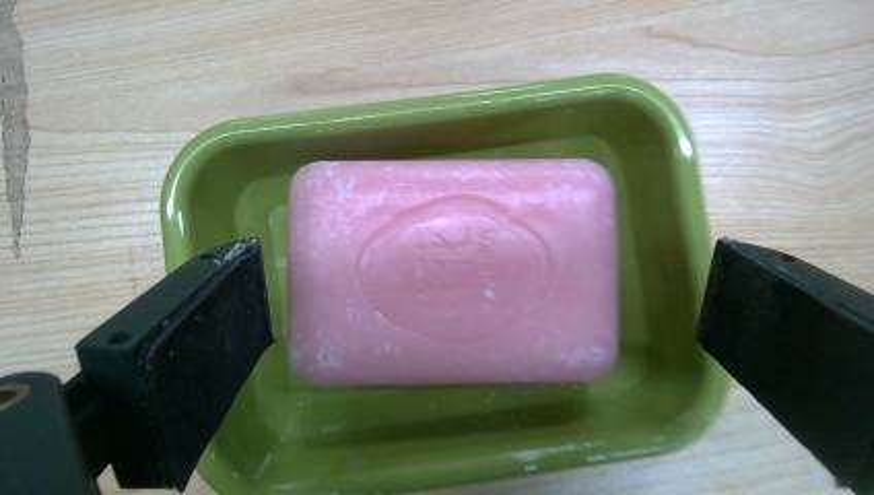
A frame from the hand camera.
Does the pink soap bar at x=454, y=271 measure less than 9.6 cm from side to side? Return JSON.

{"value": true}

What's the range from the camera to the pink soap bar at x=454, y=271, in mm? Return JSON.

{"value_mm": 100}

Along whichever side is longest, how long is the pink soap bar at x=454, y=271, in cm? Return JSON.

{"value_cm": 8}

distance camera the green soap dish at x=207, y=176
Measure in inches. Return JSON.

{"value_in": 4}

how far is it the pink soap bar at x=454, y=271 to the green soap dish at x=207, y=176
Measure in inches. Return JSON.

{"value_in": 3}

